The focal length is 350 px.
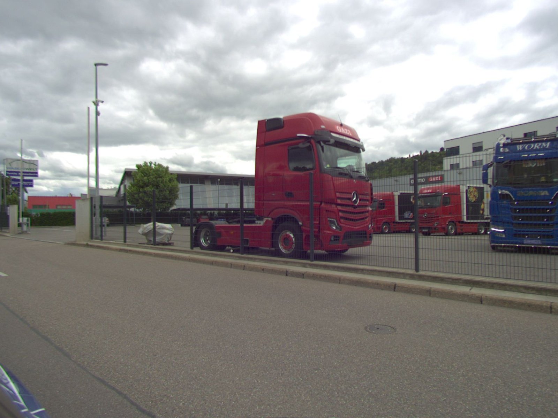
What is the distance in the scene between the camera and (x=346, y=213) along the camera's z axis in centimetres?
883

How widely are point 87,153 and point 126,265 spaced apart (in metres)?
11.2

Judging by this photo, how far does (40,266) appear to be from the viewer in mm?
10596

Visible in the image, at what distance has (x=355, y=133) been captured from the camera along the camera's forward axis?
10062 mm

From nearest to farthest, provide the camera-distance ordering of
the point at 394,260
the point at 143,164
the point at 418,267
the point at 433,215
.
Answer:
1. the point at 418,267
2. the point at 394,260
3. the point at 433,215
4. the point at 143,164

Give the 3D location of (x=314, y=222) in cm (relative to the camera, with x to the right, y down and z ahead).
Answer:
(87, 33, 860)

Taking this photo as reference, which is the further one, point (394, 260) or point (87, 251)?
point (87, 251)

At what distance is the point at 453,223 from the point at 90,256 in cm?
2445

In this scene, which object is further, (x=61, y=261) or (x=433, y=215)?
(x=433, y=215)

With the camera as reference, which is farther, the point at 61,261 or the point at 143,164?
the point at 143,164

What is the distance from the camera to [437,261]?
881 centimetres

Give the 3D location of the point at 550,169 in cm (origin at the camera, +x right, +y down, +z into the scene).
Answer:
(942, -133, 1186)

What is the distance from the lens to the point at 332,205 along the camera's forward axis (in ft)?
27.9

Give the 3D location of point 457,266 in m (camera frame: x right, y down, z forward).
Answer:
(4.05, 1.27, 7.83)

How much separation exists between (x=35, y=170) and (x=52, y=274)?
57.0 m

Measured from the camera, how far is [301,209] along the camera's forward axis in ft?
29.0

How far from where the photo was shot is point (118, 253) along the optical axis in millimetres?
13258

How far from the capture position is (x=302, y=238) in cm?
871

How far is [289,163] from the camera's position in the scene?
30.4ft

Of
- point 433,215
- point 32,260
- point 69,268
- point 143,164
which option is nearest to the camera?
point 69,268

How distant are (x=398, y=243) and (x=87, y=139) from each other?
55.2 ft

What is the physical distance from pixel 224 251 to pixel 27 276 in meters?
5.43

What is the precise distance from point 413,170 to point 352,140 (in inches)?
131
